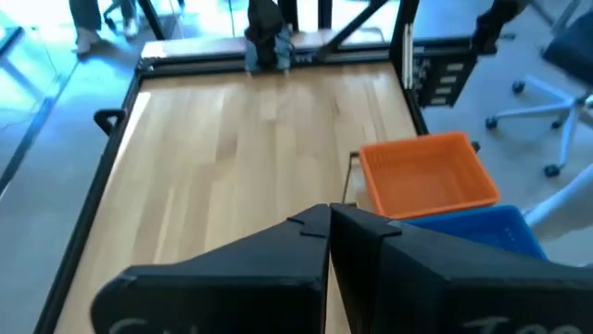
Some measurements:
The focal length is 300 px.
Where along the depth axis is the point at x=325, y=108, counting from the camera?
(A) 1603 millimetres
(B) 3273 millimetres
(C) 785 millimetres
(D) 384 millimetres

(C) 785 millimetres

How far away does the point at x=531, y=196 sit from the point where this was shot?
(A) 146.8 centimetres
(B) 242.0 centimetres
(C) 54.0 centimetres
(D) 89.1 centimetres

(A) 146.8 centimetres

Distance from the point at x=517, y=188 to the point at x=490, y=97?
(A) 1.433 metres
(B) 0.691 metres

(B) 0.691 metres

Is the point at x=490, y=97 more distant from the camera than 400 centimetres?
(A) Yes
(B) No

(B) No

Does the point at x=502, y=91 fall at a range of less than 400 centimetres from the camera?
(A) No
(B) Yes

(B) Yes

